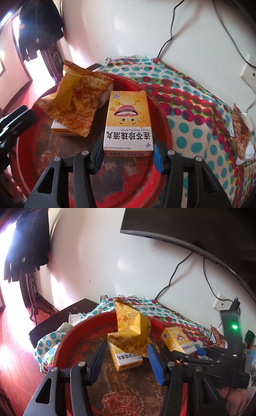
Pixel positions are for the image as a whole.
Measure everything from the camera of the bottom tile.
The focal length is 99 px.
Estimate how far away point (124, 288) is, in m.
0.52
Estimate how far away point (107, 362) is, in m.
0.19
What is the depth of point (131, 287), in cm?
50.2
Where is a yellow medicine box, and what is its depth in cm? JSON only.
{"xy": [126, 358], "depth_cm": 17.6}
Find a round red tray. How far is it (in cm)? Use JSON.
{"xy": [83, 326], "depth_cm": 22.2}
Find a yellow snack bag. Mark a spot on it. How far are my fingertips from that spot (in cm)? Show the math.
Where the fingertips would meet: at (126, 344), depth ≈ 13.1 cm
Yellow snack bag: at (131, 329), depth ≈ 17.6 cm
Ahead = object depth - fingertip depth = 17.6 - 13.1 = 4.5 cm
Right of the fingertips ≈ 0.9 cm
Down from the fingertips ≈ -1.4 cm
Straight-line distance = √(ahead² + right² + down²) = √(4.5² + 0.9² + (-1.4)²) = 4.8 cm
